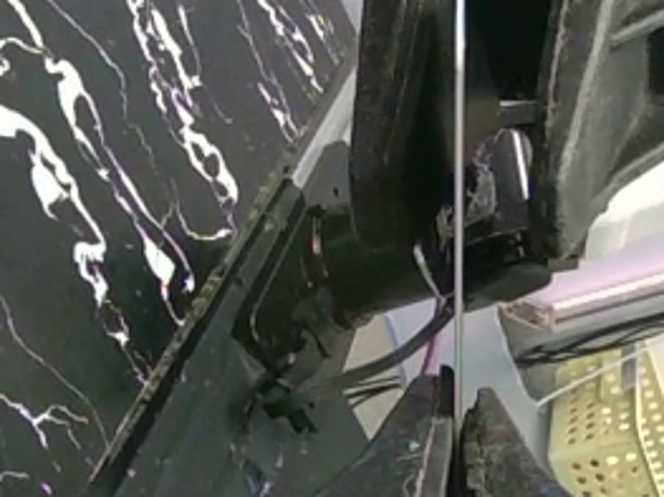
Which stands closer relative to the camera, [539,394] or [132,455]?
[132,455]

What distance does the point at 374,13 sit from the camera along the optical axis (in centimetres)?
14.7

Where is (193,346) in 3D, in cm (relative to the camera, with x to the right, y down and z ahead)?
(-5.5, 4.0, 41.3)

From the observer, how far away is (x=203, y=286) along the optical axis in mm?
433

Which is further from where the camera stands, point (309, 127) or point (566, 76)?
point (309, 127)

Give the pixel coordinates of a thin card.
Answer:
(460, 26)

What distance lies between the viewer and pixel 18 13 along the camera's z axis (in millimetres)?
380

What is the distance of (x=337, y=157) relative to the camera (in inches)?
23.35

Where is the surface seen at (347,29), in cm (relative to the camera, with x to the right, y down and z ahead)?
(1.2, -15.2, 69.7)

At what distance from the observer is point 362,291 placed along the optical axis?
0.503m

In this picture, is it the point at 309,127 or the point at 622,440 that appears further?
the point at 622,440

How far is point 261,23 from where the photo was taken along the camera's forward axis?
1.866ft

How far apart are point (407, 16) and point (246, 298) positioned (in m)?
0.324

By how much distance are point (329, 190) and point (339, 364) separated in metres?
0.109

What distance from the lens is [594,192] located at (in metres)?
0.144

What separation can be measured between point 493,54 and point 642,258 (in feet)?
2.147

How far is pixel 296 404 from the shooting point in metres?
0.459

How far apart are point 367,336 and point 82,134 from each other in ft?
0.751
